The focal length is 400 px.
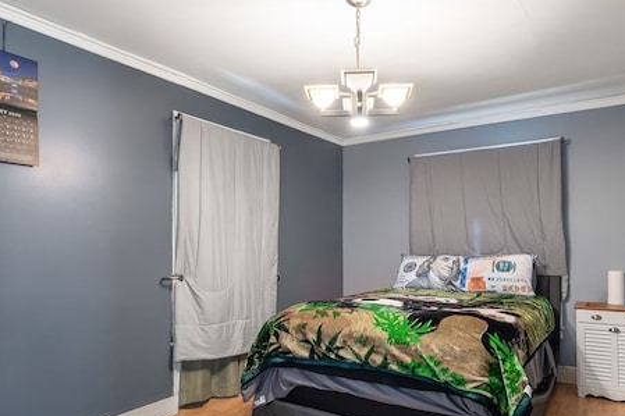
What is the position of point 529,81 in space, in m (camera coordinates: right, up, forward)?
(1.71, 0.99, 3.05)

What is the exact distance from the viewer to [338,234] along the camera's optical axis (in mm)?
4759

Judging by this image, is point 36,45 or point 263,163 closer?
point 36,45

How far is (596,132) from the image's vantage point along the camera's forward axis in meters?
3.36

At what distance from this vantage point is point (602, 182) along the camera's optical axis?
3.30 meters

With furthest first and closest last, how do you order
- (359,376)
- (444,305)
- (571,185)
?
1. (571,185)
2. (444,305)
3. (359,376)

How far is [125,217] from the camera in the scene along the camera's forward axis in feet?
9.19

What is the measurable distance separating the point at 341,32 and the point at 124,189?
1726mm

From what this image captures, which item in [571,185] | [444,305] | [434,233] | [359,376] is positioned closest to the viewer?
[359,376]

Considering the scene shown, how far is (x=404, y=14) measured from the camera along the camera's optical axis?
2.26 meters

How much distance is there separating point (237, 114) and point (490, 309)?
2597mm

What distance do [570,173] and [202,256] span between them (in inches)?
129

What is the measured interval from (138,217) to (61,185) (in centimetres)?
48

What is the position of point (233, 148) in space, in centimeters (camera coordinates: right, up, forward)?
(-63, 48, 343)

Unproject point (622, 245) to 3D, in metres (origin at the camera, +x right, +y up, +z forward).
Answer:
(2.68, -0.32, 3.16)

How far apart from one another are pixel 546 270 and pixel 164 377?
3284 mm

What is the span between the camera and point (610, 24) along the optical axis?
7.37ft

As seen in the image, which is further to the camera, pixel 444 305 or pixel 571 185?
pixel 571 185

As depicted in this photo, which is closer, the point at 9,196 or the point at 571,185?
the point at 9,196

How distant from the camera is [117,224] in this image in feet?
9.03

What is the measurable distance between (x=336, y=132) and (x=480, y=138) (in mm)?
1602

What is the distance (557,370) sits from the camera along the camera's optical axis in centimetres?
325

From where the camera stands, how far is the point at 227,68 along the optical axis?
121 inches
